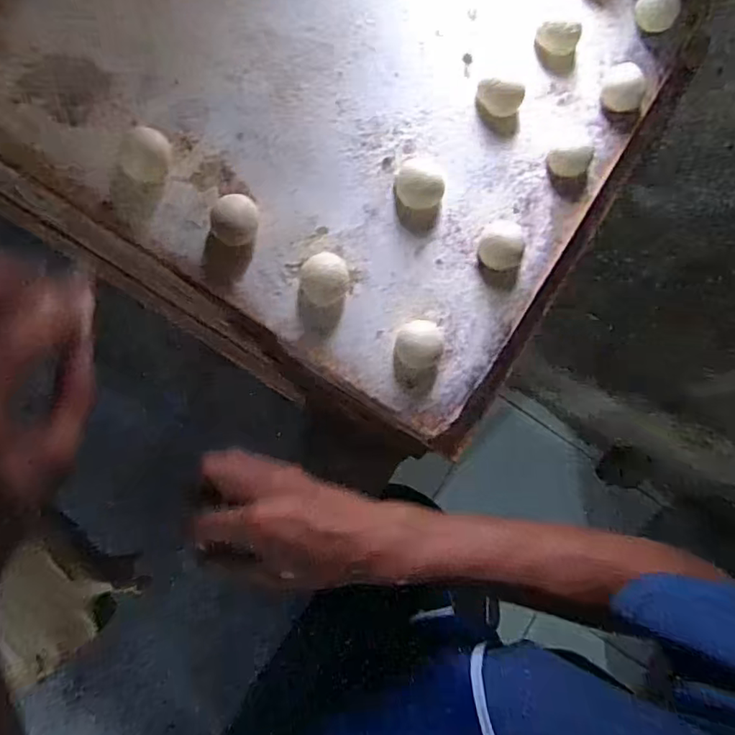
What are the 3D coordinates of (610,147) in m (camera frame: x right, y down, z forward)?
(0.184, -0.166, 0.428)

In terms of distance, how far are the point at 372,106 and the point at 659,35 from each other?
0.238m

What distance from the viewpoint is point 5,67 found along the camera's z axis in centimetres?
37.8

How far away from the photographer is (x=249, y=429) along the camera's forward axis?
59.4cm

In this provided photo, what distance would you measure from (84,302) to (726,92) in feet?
1.884

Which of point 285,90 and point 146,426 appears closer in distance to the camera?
point 285,90

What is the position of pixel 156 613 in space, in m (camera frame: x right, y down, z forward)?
(-0.214, 0.250, 0.575)

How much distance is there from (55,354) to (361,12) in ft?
1.087

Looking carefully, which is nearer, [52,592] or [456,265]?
[456,265]

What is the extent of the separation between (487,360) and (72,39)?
0.361 metres

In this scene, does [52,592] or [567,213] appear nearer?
[567,213]

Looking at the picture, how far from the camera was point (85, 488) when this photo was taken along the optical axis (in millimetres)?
547

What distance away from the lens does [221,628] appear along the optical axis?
1.917 ft

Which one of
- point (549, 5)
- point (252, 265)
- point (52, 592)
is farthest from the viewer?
point (52, 592)

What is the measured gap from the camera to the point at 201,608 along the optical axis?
586 millimetres

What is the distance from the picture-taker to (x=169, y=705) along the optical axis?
1.858 ft

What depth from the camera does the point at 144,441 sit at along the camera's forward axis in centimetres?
57.9

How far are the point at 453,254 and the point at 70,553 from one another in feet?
1.482

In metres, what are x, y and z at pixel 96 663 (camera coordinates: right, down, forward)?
(-0.262, 0.286, 0.547)

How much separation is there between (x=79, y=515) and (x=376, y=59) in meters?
0.481

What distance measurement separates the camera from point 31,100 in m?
0.378

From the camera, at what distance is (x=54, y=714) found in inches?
20.53

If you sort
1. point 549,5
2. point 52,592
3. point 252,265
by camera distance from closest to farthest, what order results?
point 252,265 → point 549,5 → point 52,592
